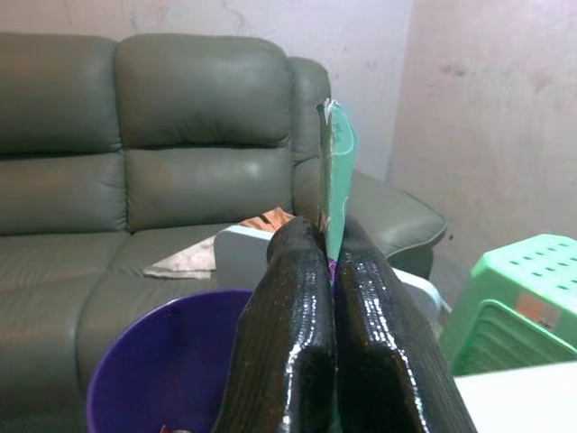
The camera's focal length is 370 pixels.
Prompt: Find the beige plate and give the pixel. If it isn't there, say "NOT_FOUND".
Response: NOT_FOUND

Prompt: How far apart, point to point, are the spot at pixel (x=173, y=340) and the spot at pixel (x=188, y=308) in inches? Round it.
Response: 2 inches

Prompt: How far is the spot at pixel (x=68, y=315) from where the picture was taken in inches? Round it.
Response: 29 inches

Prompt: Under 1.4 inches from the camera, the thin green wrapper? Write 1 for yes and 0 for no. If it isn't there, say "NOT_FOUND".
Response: 0

